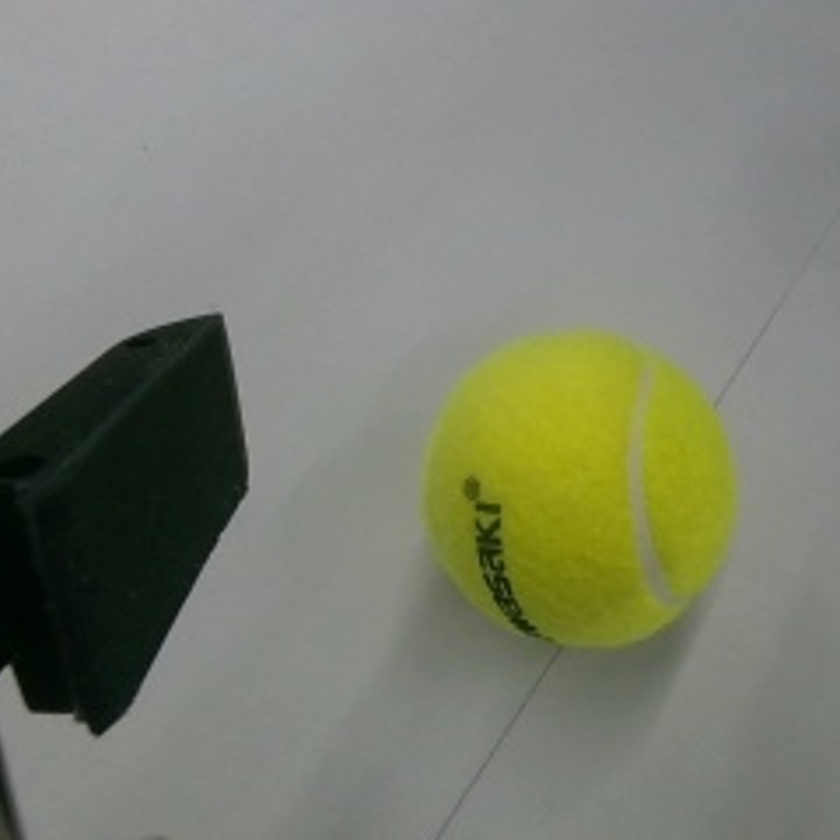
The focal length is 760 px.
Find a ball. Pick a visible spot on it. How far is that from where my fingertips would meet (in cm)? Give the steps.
Where the fingertips would meet: at (551, 387), depth ≈ 10.8 cm
Ball: at (582, 488), depth ≈ 13.3 cm
Forward = object depth - fingertip depth = 13.3 - 10.8 = 2.5 cm
Right of the fingertips ≈ 0.7 cm
Down from the fingertips ≈ 1.6 cm
Distance = √(forward² + right² + down²) = √(2.5² + 0.7² + 1.6²) = 3.0 cm
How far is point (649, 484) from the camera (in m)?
0.136
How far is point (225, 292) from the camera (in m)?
0.214
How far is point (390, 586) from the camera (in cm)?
18.2
